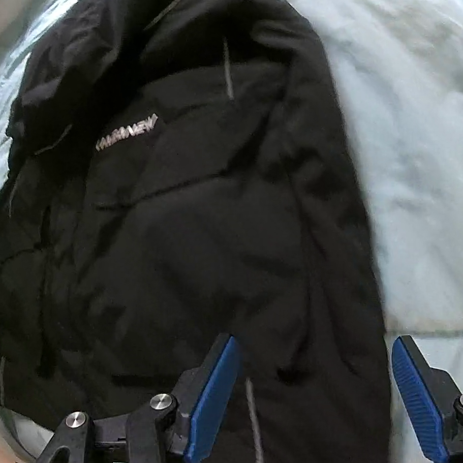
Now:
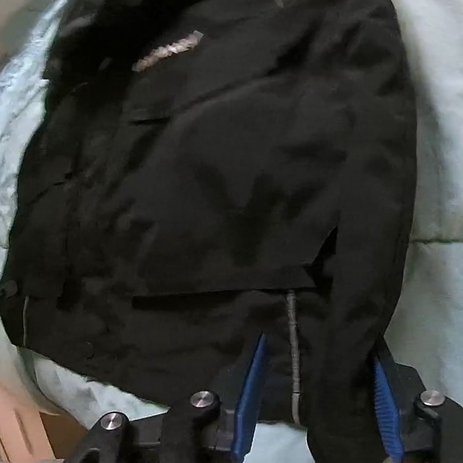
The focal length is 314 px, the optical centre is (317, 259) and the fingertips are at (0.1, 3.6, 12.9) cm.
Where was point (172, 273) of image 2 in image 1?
[146, 357]
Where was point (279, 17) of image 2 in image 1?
[230, 112]
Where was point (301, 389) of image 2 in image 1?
[264, 458]
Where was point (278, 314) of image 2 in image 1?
[239, 397]
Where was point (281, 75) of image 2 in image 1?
[234, 177]
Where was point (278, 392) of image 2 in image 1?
[245, 461]
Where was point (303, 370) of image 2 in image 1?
[266, 442]
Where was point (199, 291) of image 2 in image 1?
[172, 373]
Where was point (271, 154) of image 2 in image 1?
[229, 259]
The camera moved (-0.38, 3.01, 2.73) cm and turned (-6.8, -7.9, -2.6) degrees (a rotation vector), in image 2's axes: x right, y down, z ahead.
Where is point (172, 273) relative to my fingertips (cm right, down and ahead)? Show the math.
In image 1: (146, 357)
Lens distortion: too large to triangulate
Depth ≈ 17.2 cm
Right of the camera ≈ -8.6 cm
Down from the camera ≈ 0.8 cm
Offset = (right, down, depth) - fingertips = (-8.6, 0.8, 17.2) - (0.1, 3.6, 12.9) = (-8.7, -2.8, 4.3) cm
Would closing now pinch that exact spot? no
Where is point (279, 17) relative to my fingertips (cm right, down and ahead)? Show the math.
In image 1: (230, 112)
Lens distortion: too large to triangulate
Depth ≈ 15.6 cm
Right of the camera ≈ -2.4 cm
Down from the camera ≈ -15.6 cm
Offset = (right, down, depth) - fingertips = (-2.4, -15.6, 15.6) - (0.1, 3.6, 12.9) = (-2.5, -19.2, 2.7) cm
Would closing now pinch that exact spot? no
